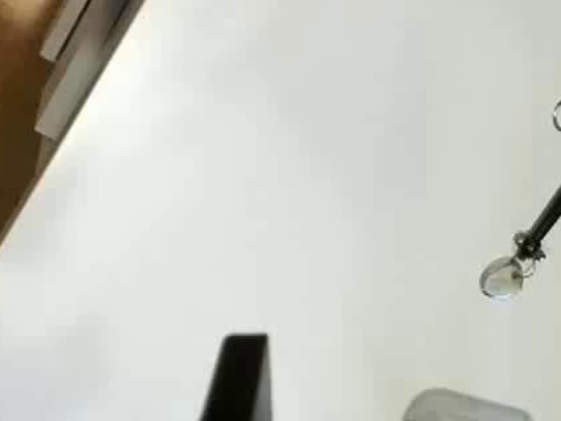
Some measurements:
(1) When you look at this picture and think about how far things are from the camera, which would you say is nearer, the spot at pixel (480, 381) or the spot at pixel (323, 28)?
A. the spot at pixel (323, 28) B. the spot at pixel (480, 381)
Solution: A
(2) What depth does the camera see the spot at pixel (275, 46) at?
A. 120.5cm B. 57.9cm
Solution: B
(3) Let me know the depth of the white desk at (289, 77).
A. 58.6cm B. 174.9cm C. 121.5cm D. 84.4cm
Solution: A
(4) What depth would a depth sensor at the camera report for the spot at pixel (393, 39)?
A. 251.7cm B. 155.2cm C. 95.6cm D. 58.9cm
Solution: D
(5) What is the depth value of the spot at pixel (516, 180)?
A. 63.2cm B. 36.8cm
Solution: A
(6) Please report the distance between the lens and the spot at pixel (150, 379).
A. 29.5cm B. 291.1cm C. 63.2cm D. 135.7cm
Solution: C
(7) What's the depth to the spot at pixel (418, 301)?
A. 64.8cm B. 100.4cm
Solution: A
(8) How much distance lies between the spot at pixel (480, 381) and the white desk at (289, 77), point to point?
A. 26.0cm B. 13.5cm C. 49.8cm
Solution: A
